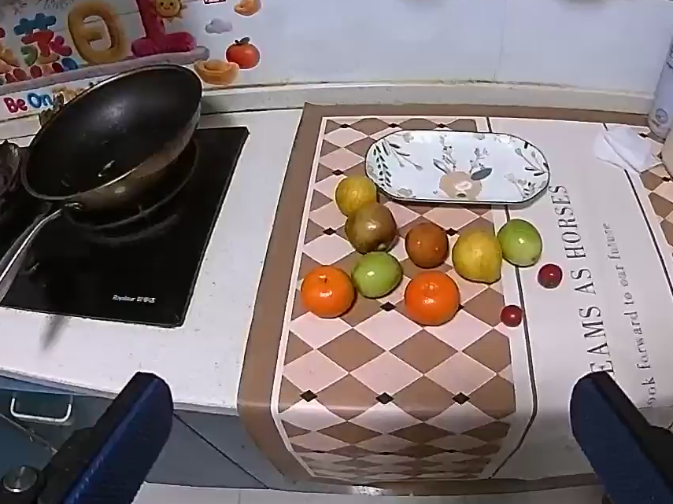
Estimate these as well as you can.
Q1. Between the dark stovetop and the yellow fruit at <478, 255>, which has the smaller pixel column number, counting from the image's left edge: the yellow fruit at <478, 255> or the dark stovetop?
A1. the dark stovetop

Q2. If the photo were rotated a quarter turn counterclockwise, would the green apple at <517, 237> end up nearer the top or bottom?
A2. top

Q3. Nudging the green apple so it sits nearer the image's vertical centre line means moving it which way, right or left?
A3. left

Q4. Would a person facing the camera see the dark stovetop to the right of the yellow fruit at <478, 255>?
A4. yes

